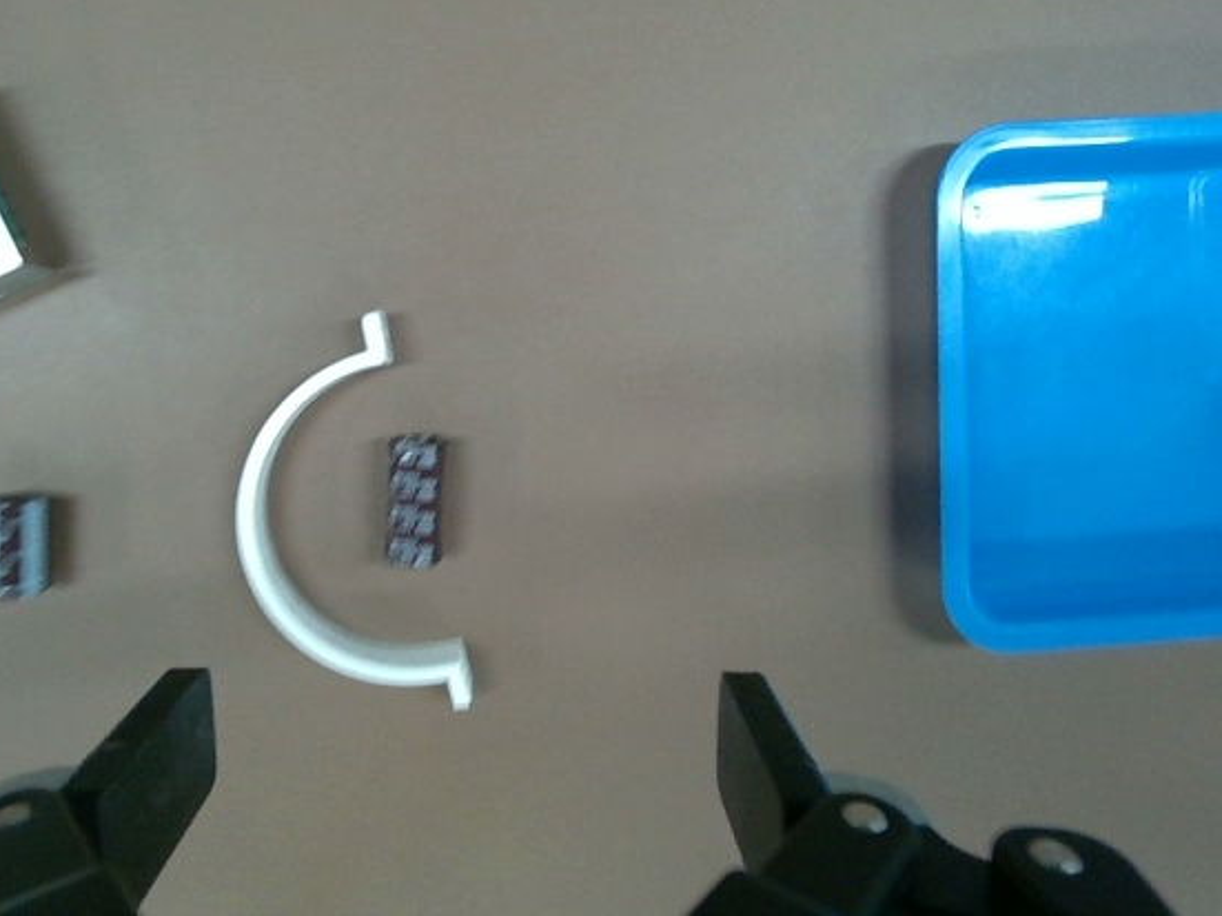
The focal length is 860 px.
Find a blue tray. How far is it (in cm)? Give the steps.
Position in the image: (1076, 227)
Endpoints: (1080, 123), (1080, 646)
Size in the image = 646 - 123 = 523 px
Physical size ≈ 26.2 cm
Distance from the camera = focal length · physical size / size in the image = 860 · 26.2 / 523 = 43.1 cm
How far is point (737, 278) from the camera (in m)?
0.44
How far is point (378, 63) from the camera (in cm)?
42.4
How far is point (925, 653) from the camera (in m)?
0.46
